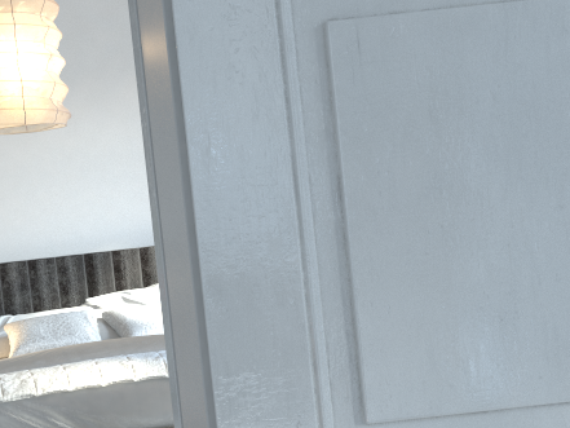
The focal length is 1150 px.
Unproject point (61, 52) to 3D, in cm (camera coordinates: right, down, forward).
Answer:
(-136, -98, 693)

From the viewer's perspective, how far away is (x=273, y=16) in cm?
139

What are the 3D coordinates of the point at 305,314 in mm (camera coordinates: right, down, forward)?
(25, 123, 1396)

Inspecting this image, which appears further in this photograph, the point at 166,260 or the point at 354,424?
the point at 166,260

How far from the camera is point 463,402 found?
1.42 metres

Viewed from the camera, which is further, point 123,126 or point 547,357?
point 123,126

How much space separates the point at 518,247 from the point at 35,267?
5573 millimetres

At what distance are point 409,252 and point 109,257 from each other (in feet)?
18.2

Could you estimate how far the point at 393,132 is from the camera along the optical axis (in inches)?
55.4

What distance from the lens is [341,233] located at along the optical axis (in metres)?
1.41

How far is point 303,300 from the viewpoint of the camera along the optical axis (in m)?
1.40

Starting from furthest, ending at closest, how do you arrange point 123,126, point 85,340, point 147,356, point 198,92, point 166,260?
point 123,126
point 85,340
point 147,356
point 166,260
point 198,92

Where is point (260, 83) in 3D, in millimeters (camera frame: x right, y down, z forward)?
(-30, -157, 1391)

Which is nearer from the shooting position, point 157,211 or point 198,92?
point 198,92

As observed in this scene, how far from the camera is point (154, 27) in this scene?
1.54 meters

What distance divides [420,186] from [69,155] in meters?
5.72

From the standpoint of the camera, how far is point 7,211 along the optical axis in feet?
22.4

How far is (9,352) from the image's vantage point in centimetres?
623

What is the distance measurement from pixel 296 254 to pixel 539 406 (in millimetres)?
356

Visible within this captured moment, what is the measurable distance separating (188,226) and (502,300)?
1.31ft

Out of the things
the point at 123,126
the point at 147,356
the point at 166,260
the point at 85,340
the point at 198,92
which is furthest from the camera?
the point at 123,126

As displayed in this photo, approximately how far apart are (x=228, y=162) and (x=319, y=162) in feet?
0.37

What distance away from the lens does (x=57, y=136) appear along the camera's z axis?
691cm
